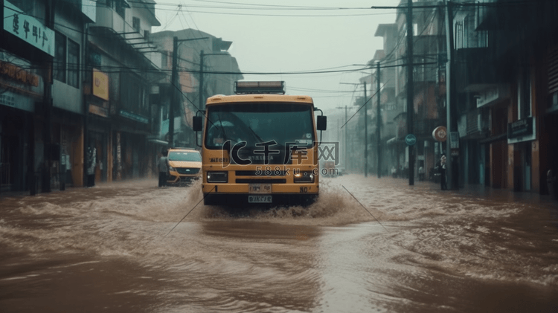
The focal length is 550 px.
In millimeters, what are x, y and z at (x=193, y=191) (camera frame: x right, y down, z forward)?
(-2425, 987, 15594)

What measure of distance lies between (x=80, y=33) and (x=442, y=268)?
27.3 m

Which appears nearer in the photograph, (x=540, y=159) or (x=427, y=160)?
(x=540, y=159)

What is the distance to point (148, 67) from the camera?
42969 mm

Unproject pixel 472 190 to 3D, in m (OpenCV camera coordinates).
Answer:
(9.08, 1.61, 25.98)

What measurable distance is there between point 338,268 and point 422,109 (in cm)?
4217

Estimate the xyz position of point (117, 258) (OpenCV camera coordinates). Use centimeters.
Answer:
(-206, 130, 707)

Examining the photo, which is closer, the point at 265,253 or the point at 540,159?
the point at 265,253

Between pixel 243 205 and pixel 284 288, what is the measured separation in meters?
6.31

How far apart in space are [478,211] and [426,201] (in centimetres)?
412

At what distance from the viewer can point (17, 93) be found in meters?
21.5

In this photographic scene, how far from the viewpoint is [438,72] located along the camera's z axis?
40.2m

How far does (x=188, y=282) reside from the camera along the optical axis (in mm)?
5590

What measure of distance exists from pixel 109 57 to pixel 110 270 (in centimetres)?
3099

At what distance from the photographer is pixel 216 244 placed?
816 centimetres

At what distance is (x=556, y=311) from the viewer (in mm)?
4598

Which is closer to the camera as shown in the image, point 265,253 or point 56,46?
point 265,253

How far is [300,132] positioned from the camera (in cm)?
1166

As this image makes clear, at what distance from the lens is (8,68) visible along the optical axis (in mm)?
20203

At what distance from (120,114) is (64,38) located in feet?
27.3

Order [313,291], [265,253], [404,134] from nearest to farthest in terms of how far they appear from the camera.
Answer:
[313,291] < [265,253] < [404,134]

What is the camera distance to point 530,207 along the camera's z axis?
593 inches

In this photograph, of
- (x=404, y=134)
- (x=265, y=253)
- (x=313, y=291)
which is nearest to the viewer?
(x=313, y=291)
